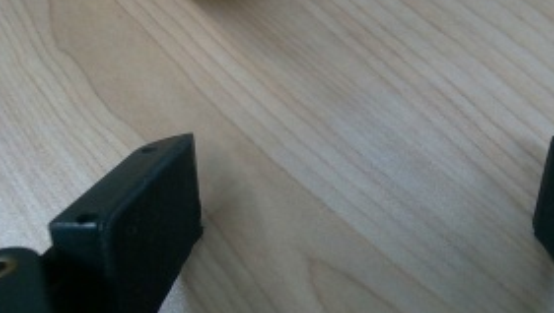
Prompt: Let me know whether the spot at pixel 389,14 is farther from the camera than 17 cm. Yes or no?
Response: No.

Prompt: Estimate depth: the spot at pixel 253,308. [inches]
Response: 3.7 in.

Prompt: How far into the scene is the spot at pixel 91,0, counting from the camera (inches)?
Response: 5.6 in.

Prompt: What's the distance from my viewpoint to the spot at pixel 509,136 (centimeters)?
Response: 10.5 cm.

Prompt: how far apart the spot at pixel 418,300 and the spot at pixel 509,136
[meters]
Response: 0.049 m.

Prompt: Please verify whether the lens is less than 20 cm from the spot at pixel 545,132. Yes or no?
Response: Yes.

